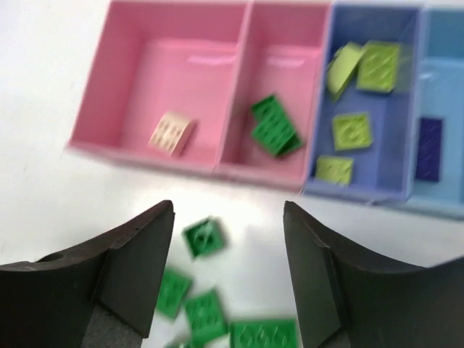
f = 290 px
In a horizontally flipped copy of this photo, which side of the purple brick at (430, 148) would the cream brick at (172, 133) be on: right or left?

right

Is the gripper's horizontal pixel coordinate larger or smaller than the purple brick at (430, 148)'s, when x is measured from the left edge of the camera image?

smaller

